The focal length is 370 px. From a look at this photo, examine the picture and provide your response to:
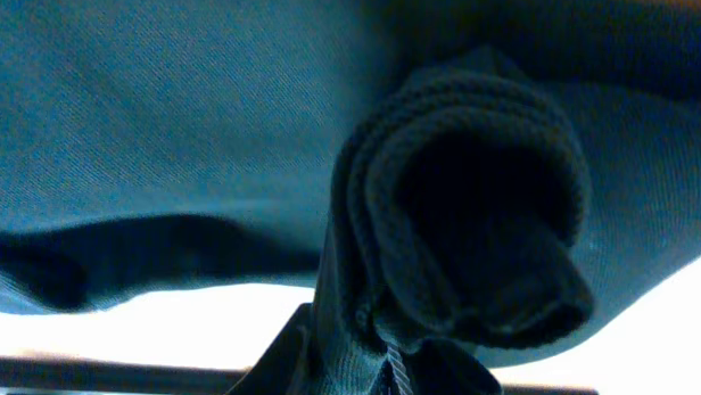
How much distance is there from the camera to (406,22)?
0.10 meters

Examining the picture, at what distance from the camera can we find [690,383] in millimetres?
285

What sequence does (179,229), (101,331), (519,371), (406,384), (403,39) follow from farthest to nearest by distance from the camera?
(519,371) → (101,331) → (179,229) → (403,39) → (406,384)

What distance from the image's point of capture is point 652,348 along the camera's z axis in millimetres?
244

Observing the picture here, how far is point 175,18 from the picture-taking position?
9.5cm

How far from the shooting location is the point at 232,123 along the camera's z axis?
11.1cm

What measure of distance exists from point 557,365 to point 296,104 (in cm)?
27.6

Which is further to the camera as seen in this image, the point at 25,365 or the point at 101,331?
the point at 25,365

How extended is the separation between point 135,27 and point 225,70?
25 millimetres

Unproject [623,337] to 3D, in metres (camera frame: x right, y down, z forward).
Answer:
(0.173, 0.089, 0.232)

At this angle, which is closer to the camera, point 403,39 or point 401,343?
point 401,343

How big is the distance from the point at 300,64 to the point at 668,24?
0.10 m

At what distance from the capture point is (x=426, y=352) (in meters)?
0.07

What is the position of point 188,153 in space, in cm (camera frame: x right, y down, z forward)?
(-5.1, -1.4, 11.6)

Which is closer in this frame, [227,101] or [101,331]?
[227,101]

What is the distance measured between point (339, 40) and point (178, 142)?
59 mm

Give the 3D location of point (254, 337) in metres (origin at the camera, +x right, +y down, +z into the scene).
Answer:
(-0.063, 0.092, 0.243)

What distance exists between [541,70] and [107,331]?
28.5 cm

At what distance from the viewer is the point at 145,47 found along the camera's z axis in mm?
100

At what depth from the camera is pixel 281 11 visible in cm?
9.4

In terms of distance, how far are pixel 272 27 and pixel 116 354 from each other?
0.28 meters

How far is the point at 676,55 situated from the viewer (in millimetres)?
102

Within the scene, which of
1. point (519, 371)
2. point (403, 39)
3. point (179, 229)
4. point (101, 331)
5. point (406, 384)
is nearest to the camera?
point (406, 384)
